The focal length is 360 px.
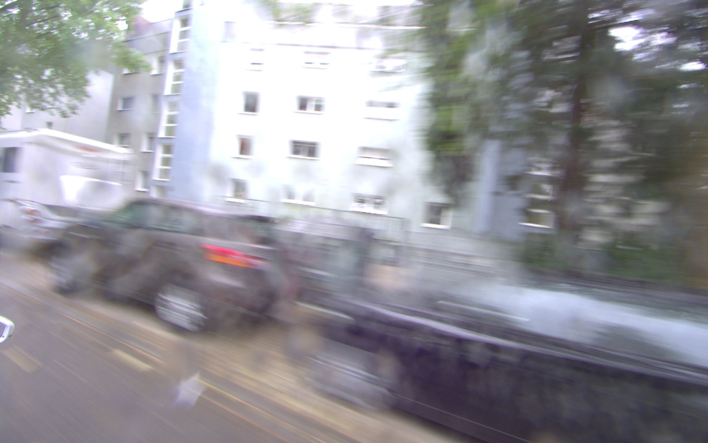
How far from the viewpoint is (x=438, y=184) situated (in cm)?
1230

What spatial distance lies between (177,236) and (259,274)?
60.5 inches

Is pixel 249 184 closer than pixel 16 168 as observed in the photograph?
No

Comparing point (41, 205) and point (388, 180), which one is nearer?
point (41, 205)

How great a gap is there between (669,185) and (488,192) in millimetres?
9326

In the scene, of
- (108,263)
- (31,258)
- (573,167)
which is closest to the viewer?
(108,263)

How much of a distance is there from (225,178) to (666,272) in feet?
72.4

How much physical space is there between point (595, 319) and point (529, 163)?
26.7 ft

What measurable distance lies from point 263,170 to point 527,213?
15421 millimetres

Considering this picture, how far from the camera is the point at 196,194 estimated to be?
23188 millimetres

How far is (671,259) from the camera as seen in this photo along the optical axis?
9276 millimetres

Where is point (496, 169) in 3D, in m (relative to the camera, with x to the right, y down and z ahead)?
(7.62, -3.23, 19.64)

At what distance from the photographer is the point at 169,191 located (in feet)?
77.3

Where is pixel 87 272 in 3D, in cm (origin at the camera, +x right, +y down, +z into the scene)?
(-379, 56, 515)

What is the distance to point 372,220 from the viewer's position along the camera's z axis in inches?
855

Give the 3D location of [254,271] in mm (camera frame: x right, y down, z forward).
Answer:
(-1288, 487, 4632)

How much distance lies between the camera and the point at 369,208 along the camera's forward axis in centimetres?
2208

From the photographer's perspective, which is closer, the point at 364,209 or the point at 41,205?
the point at 41,205

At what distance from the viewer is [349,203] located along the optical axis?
22.0 metres

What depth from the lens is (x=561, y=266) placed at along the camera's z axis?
9.42 metres

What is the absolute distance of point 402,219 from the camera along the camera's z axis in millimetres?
17675

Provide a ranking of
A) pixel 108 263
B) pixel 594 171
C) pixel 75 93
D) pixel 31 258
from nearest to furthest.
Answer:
pixel 108 263, pixel 31 258, pixel 594 171, pixel 75 93

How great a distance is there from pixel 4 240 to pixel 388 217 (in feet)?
54.3
